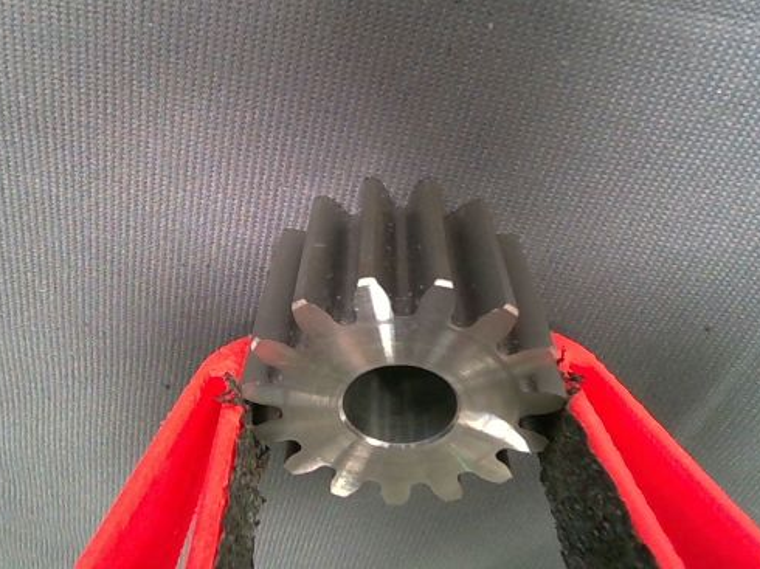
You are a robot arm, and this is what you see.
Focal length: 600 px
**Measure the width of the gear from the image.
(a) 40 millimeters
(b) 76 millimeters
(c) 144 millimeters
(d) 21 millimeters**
(a)

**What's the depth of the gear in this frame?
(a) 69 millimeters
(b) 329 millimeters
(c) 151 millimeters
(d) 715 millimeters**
(a)

